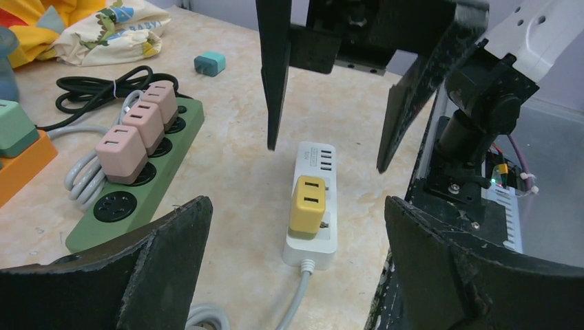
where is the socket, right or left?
left
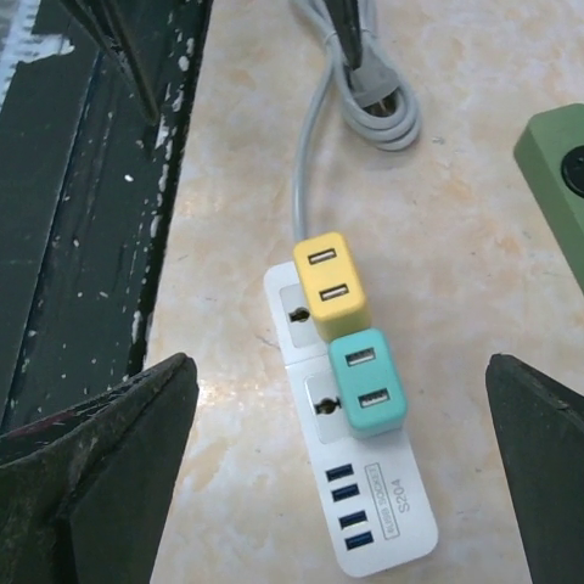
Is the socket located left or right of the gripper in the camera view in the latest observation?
right
